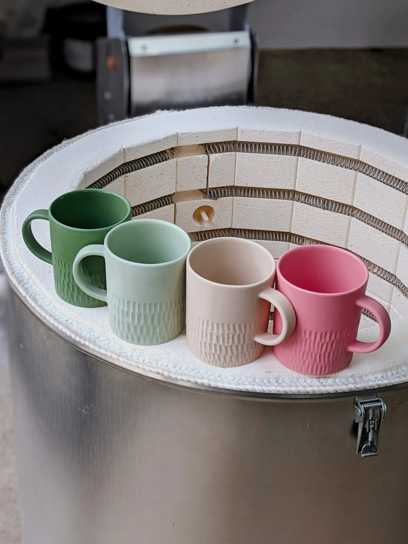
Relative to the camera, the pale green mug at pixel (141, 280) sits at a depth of 1.042 m.
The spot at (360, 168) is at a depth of 1.442 m.
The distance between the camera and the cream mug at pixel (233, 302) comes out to 1.029 m.
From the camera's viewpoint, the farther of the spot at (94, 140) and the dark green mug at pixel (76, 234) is the spot at (94, 140).
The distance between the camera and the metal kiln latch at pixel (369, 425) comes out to 1.073 m.
